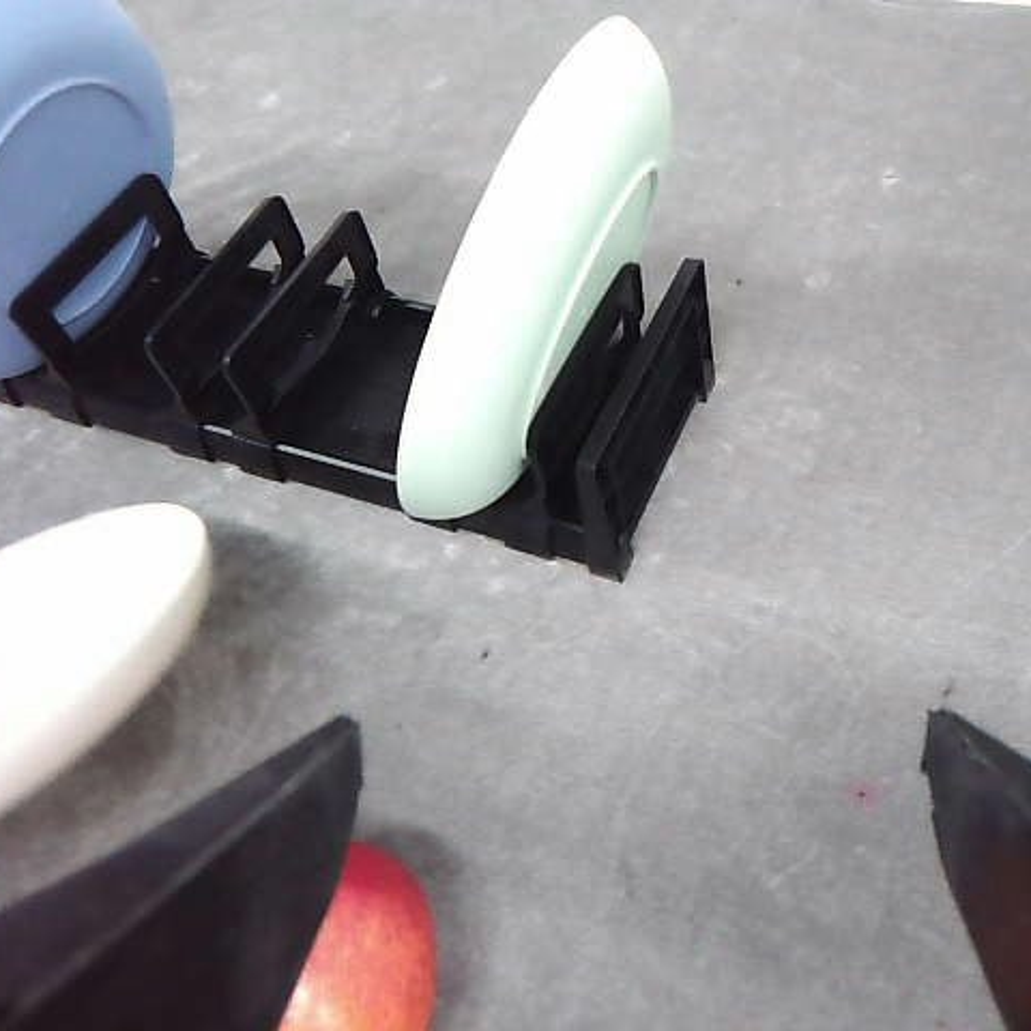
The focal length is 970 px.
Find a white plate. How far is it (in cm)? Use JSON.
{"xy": [561, 215], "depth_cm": 29.5}
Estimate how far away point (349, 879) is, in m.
0.296
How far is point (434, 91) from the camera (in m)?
0.651
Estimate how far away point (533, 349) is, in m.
0.316
